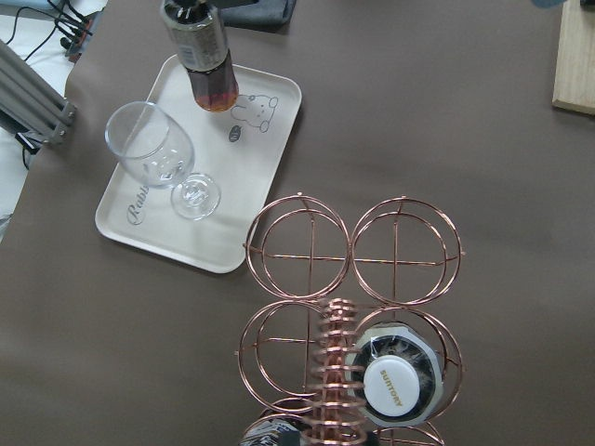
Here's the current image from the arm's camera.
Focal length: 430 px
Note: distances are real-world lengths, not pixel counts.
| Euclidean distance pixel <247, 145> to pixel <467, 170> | 30.5 cm |
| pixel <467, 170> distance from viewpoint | 58.9 cm |
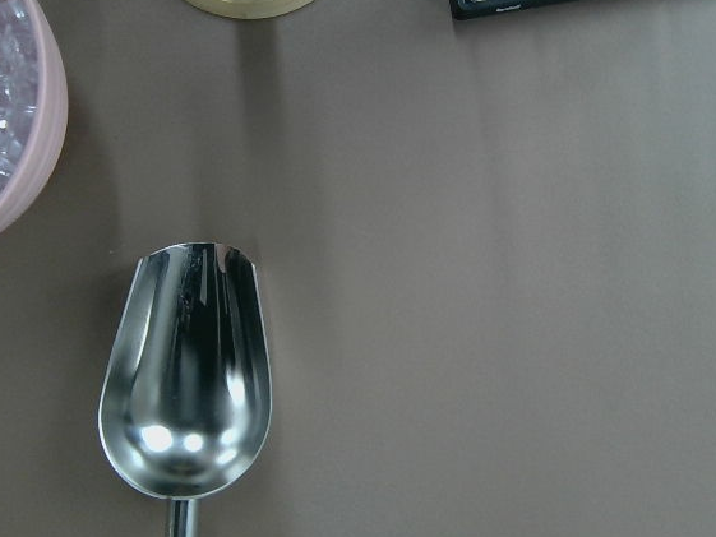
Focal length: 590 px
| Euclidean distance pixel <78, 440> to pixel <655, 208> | 40.7 cm |
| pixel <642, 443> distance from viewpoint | 39.6 cm |
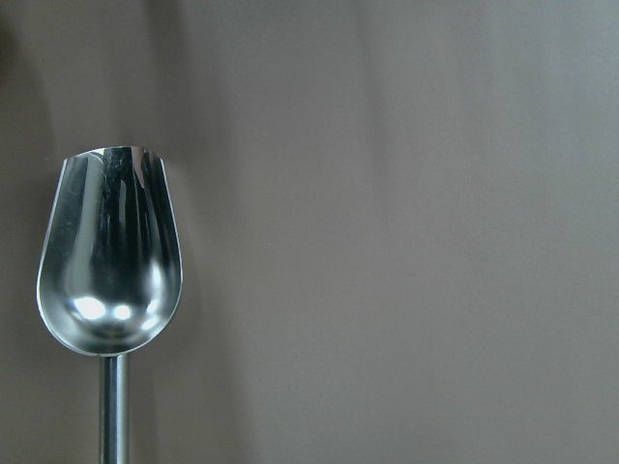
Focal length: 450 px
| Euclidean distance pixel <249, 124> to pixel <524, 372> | 29.5 cm |
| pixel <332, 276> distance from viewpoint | 35.2 cm |
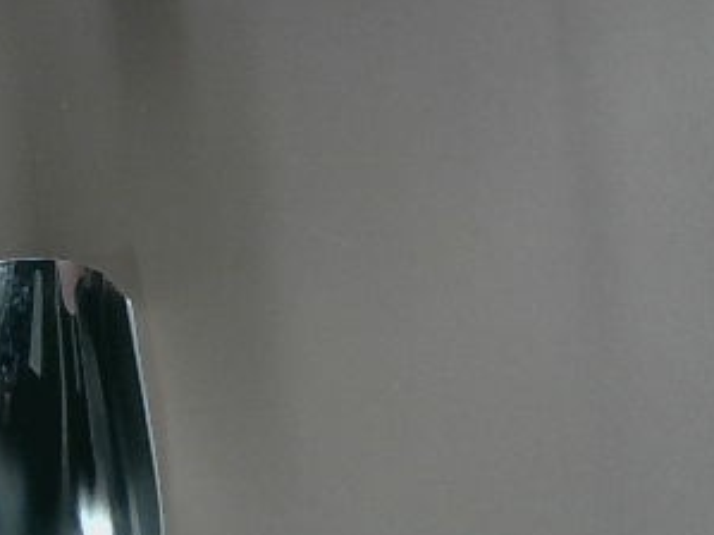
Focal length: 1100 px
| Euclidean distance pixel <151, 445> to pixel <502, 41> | 18.5 cm |
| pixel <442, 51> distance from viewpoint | 39.0 cm |
